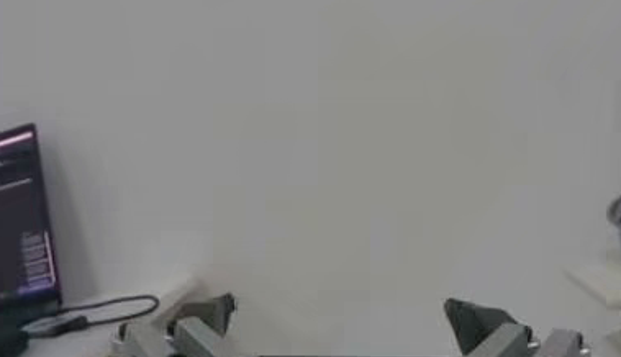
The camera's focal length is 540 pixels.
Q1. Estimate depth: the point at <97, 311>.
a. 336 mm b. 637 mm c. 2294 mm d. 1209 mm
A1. b.

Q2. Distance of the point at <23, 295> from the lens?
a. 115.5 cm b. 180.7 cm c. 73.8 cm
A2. c.

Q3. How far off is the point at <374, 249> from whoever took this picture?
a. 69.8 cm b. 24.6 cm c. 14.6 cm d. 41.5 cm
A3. a.

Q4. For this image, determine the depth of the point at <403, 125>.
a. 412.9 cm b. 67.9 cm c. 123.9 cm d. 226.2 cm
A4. b.

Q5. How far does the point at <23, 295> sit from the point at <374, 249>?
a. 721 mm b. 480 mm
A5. b.

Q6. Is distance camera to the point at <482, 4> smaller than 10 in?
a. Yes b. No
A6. b.

